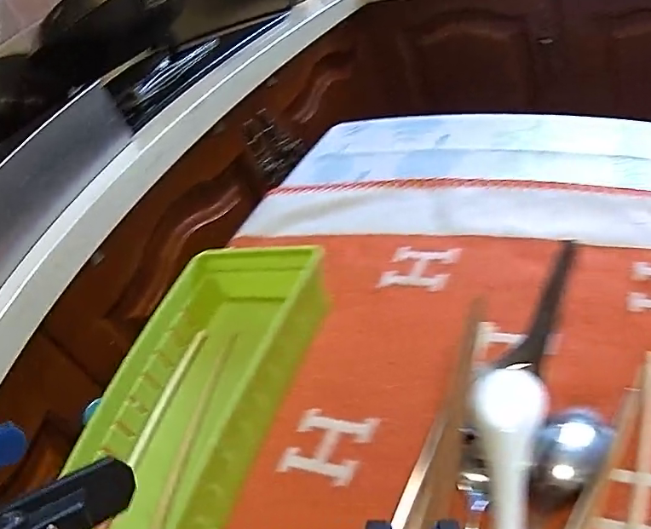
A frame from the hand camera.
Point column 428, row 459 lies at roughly 25.5 centimetres from the camera.
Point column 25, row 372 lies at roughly 43.1 centimetres from the camera.
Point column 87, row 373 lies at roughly 49.3 centimetres from the camera.
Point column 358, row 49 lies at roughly 93.8 centimetres from the camera.
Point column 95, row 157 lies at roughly 54.3 centimetres from the camera.
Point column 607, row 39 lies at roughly 76.9 centimetres from the camera.
